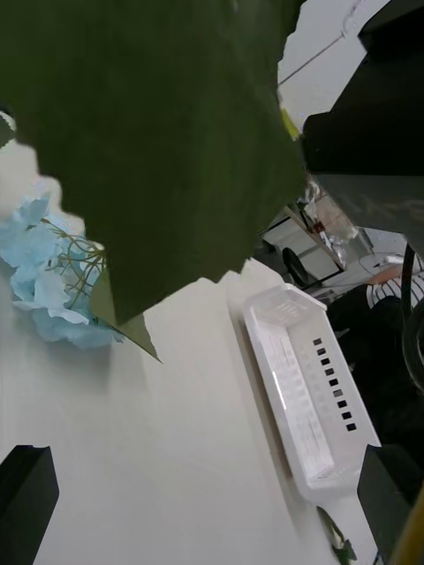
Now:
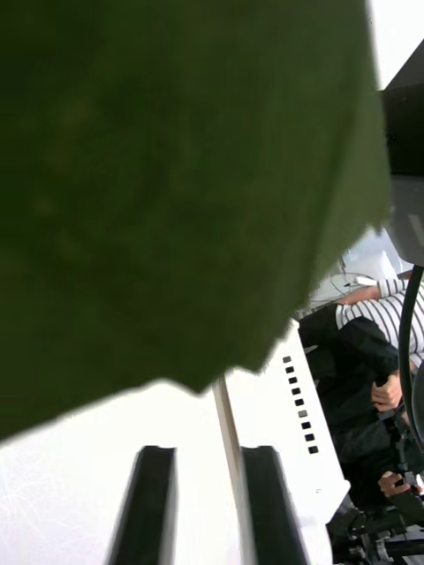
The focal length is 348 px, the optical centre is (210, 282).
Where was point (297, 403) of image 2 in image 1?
[331, 383]
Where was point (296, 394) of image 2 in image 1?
[330, 374]
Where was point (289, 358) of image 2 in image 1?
[319, 340]
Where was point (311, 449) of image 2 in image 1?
[349, 427]
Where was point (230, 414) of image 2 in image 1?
[265, 396]
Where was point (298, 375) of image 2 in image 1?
[330, 356]
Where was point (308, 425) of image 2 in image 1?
[344, 403]
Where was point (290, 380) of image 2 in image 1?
[322, 362]
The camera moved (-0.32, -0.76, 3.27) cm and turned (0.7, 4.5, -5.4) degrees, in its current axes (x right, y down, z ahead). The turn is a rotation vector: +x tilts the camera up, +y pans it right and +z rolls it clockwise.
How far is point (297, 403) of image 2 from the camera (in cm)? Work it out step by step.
In image 1: (331, 383)
Lens distortion: small
With the camera's turn undone = (331, 383) rotated by (-0.7, -4.5, 5.4) degrees = (292, 395)
Shift in y = 395 - 403 = -8 px, too small to triangulate
Estimated depth ~ 78.2 cm
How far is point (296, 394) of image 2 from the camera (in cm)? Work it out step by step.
In image 1: (330, 374)
Lens distortion: small
With the camera's turn undone = (330, 374) rotated by (-0.7, -4.5, 5.4) degrees = (291, 386)
Shift in y = 386 - 394 = -8 px, too small to triangulate
Estimated depth ~ 78.9 cm
